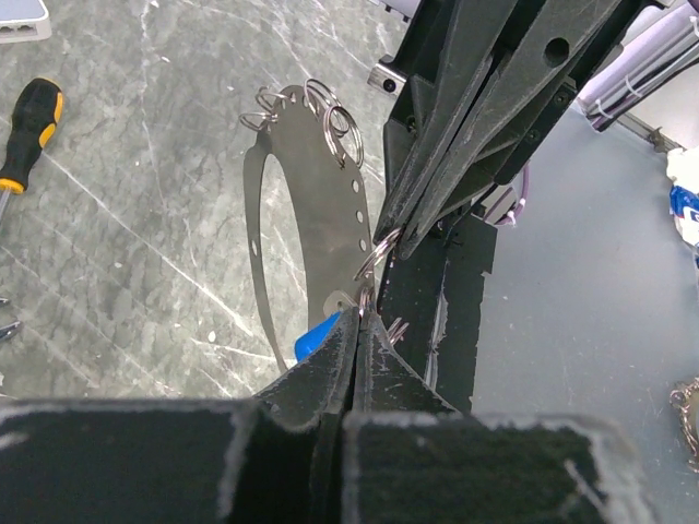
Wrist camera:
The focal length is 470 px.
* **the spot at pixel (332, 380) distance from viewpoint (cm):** 9
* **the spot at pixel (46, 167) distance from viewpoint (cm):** 40
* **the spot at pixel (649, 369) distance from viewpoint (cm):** 57
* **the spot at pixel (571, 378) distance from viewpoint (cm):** 52
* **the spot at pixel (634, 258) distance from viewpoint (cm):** 65
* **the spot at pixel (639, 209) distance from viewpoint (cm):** 70
